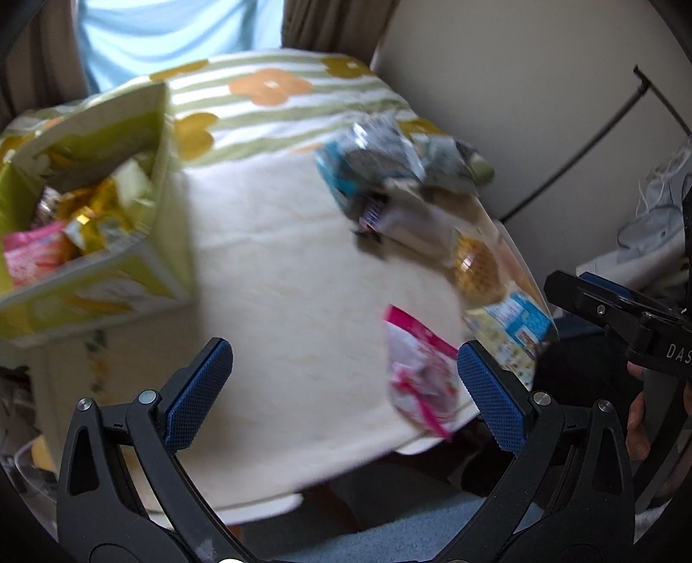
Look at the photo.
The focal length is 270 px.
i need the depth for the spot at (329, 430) 211 mm
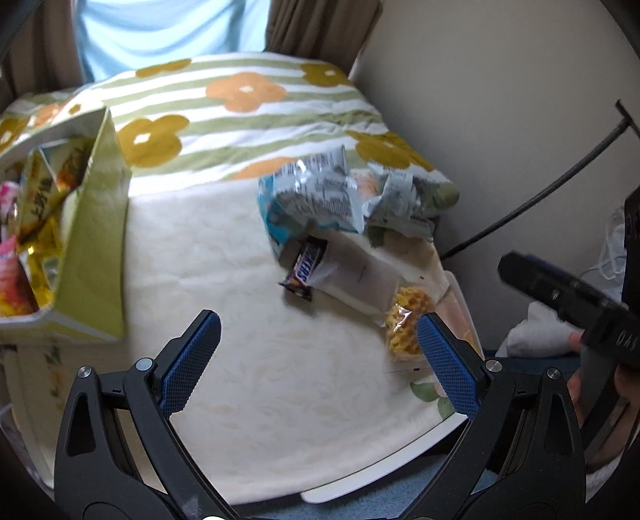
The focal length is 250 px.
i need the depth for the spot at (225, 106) 657 mm
